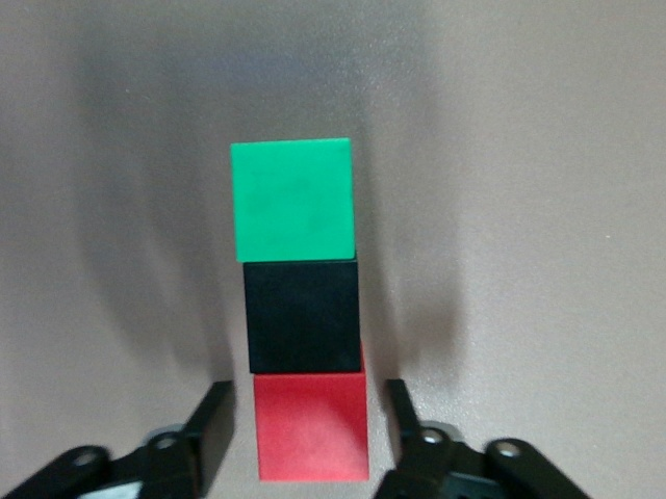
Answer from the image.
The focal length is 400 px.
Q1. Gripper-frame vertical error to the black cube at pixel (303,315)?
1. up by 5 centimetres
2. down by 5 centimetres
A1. 1

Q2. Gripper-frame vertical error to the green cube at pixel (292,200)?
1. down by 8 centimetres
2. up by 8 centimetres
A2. 2

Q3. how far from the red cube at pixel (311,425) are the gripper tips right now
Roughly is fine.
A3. 5 centimetres

